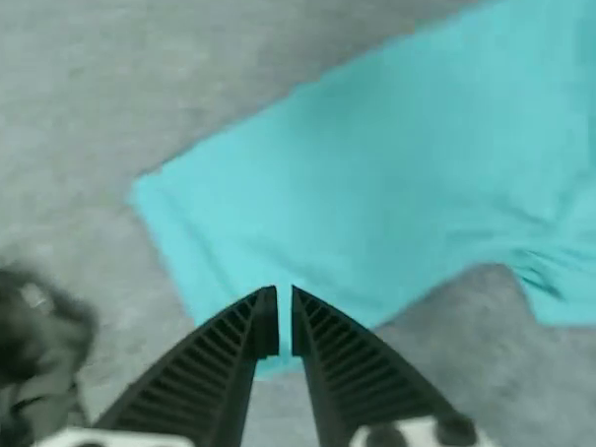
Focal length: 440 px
| camera depth of the spot at pixel (103, 123) | 11 inches |
| the spot at pixel (338, 216) camera range | 11 inches |
| Euclidean the teal shirt at (402, 174)–the black shirt at (30, 333) | 10 inches |
